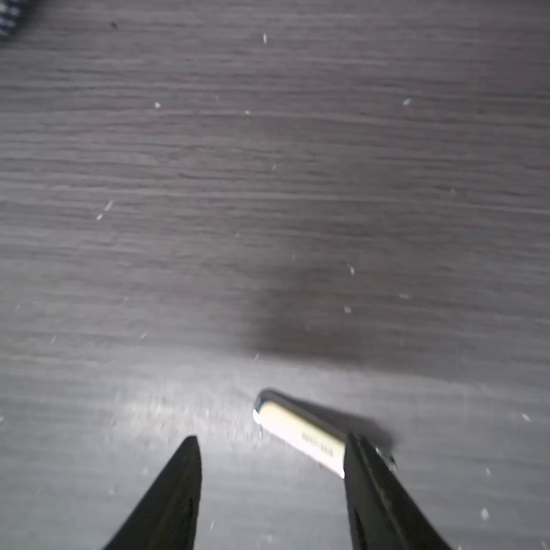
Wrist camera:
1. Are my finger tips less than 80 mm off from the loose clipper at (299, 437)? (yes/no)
yes
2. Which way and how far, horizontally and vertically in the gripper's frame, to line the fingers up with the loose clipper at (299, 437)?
right: 4 mm, then down: 24 mm
